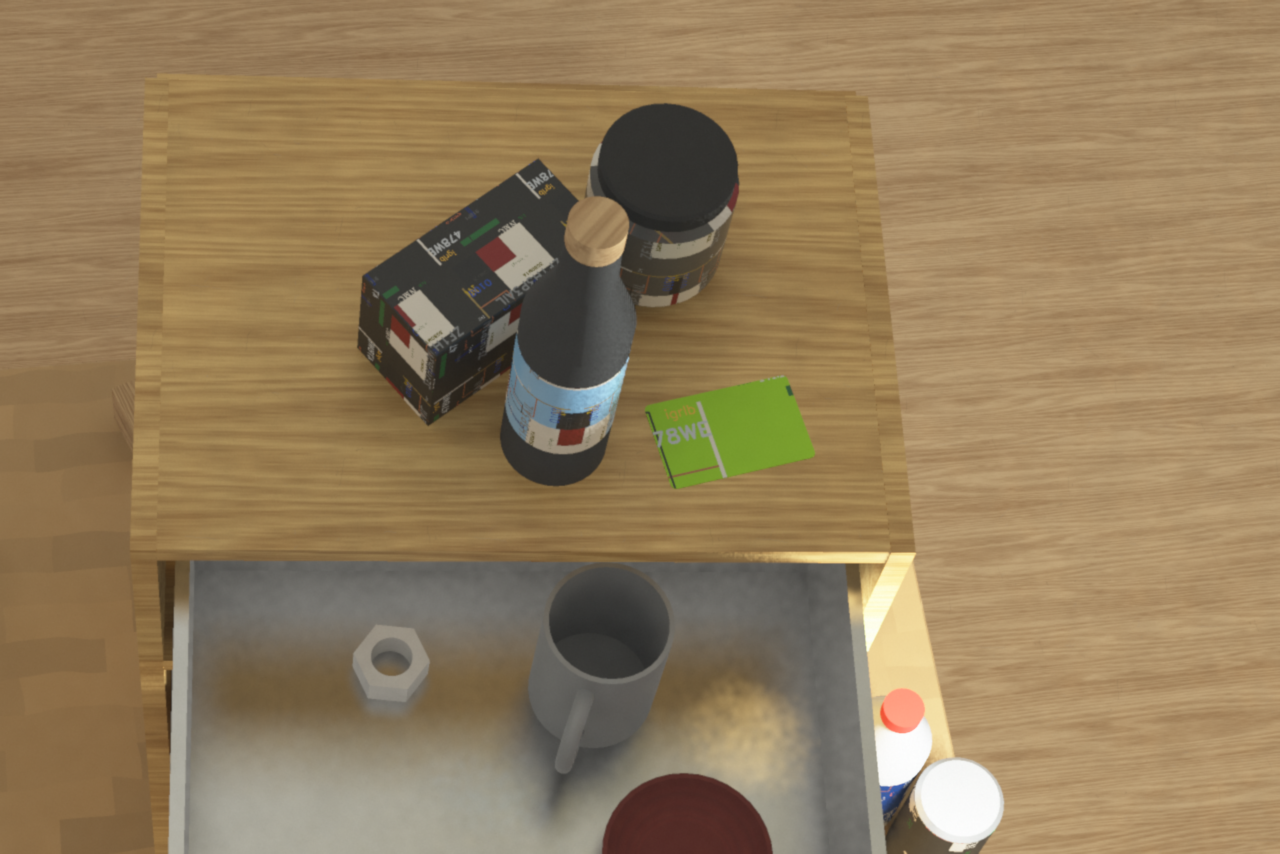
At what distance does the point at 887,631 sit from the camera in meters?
2.278

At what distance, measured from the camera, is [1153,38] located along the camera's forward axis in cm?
367.1

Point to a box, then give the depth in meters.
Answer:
(462, 292), 1.548 meters

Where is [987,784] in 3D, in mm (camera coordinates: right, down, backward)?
(253, 260, -2096)

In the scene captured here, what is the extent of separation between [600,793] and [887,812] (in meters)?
0.535

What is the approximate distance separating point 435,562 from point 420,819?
15.7 cm

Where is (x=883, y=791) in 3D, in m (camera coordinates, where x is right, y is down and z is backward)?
(0.179, 0.267, -2.111)

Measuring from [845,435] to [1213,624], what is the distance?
176.6cm

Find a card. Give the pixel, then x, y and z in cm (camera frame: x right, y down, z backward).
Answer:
(729, 432), at (5.0, 0.3, -162.0)

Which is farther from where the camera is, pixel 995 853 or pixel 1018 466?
pixel 1018 466

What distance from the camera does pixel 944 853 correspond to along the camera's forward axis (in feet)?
6.886

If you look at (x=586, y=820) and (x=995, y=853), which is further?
(x=995, y=853)

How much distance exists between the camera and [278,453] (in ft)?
5.187

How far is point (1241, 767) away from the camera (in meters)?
3.218

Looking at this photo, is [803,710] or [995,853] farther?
[995,853]

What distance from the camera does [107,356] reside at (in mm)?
3281

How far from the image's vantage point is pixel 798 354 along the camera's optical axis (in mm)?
1650

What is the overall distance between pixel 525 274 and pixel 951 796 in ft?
2.290

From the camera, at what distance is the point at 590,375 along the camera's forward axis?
1.480 m
